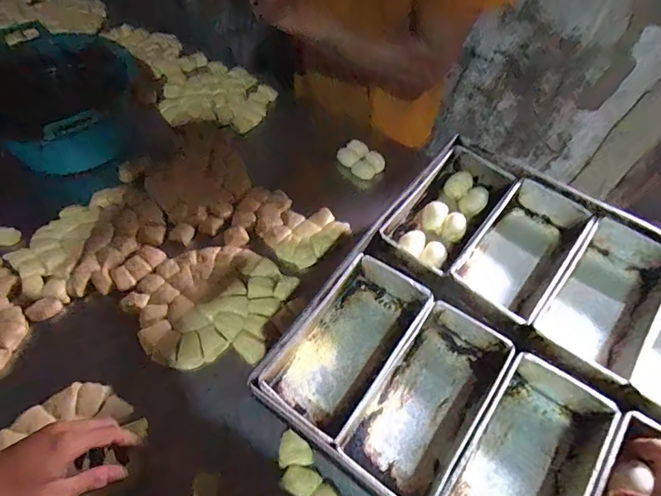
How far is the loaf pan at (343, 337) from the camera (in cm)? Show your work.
Opposite edges: (394, 269), (288, 421)
Physical span ≈ 20.4 cm
Span in the image = sqrt((394 - 288)^2 + (421 - 269)^2) = 185 px
Focal length ≈ 430 px
Distance from the camera = focal length * physical span / span in the image = 430 * 20.4 / 185 = 47.4 cm
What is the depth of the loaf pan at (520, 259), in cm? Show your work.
Opposite edges: (560, 193), (486, 301)
Physical span ≈ 16.4 cm
Span in the image = sqrt((560 - 486)^2 + (301 - 193)^2) = 131 px
Distance from the camera = focal length * physical span / span in the image = 430 * 16.4 / 131 = 53.8 cm
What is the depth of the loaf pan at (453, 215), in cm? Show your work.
Opposite edges: (481, 158), (408, 254)
Physical span ≈ 16.1 cm
Span in the image = sqrt((481 - 408)^2 + (254 - 158)^2) = 121 px
Distance from the camera = focal length * physical span / span in the image = 430 * 16.1 / 121 = 57.2 cm
